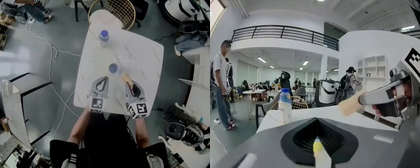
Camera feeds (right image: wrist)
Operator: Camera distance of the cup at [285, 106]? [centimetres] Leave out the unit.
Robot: 27.3
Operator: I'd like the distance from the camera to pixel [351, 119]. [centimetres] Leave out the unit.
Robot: 37.2
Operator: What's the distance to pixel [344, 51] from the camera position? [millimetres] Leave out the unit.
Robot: 2876
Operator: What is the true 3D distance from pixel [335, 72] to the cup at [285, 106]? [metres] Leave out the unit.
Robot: 5.275
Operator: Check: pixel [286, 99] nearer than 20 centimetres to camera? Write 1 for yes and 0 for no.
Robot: 0
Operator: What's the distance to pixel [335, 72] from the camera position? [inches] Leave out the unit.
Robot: 201.2
